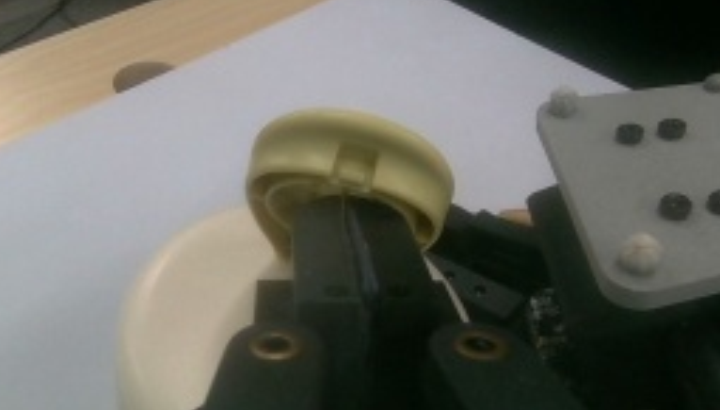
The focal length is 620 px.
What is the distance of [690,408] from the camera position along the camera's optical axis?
10.0cm

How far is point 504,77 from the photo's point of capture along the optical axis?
45.4 centimetres

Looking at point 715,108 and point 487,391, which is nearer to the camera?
point 487,391

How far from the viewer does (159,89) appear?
357 millimetres

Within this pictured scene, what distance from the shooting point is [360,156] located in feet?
0.330

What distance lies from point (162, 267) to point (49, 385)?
126 millimetres

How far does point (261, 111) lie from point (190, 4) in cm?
16.9

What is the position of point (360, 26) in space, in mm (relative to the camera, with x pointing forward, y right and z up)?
(462, -2, 133)

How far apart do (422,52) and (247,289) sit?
1.173ft

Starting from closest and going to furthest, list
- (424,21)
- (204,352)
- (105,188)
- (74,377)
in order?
(204,352)
(74,377)
(105,188)
(424,21)

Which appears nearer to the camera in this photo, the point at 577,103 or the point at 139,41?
the point at 577,103

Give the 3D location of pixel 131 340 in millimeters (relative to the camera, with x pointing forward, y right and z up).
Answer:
(116, -45, -27)

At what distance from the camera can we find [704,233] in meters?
0.097

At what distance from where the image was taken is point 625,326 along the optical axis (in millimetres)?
105

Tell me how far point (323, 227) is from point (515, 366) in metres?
0.036

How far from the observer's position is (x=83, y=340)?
0.232 meters

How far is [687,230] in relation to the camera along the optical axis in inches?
3.84

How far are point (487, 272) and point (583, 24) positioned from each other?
0.496 metres

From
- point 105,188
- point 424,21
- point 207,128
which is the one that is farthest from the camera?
point 424,21

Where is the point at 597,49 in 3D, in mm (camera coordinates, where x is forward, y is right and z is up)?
(604, 218, 145)

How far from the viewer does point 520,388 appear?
6.6 centimetres

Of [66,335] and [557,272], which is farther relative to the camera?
[66,335]
